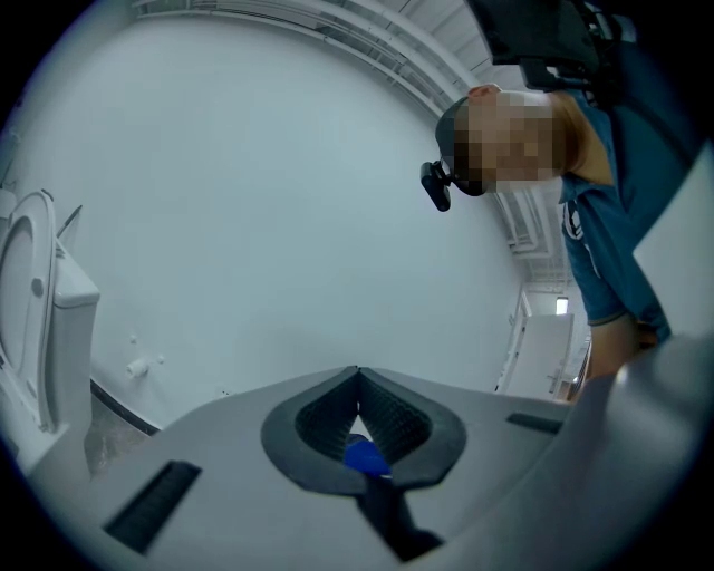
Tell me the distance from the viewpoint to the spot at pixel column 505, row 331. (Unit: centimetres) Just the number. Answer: 153.4
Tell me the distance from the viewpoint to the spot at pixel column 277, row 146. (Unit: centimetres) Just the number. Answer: 55.5
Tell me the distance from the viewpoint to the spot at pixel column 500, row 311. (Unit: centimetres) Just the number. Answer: 140.5
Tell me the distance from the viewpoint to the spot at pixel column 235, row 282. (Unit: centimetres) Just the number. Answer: 53.7
